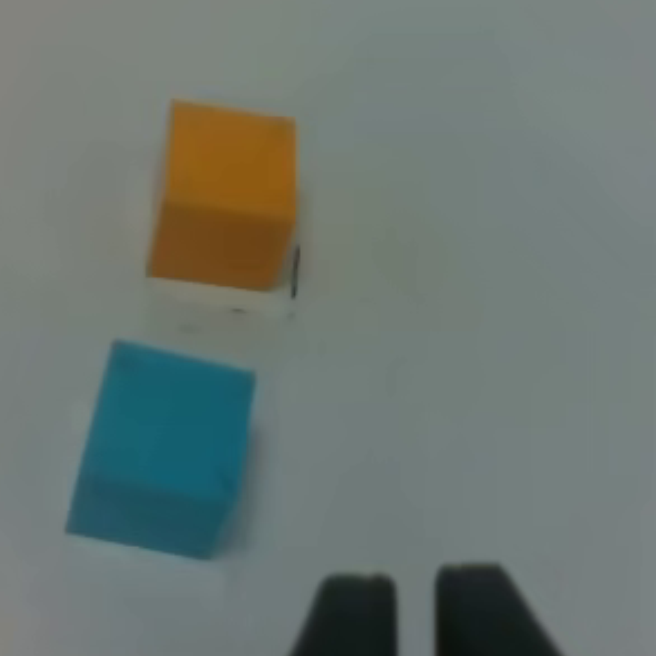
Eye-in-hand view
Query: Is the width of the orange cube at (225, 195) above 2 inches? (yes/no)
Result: No
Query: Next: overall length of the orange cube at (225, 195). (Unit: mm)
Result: 57
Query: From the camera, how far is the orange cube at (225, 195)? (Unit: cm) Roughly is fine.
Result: 41
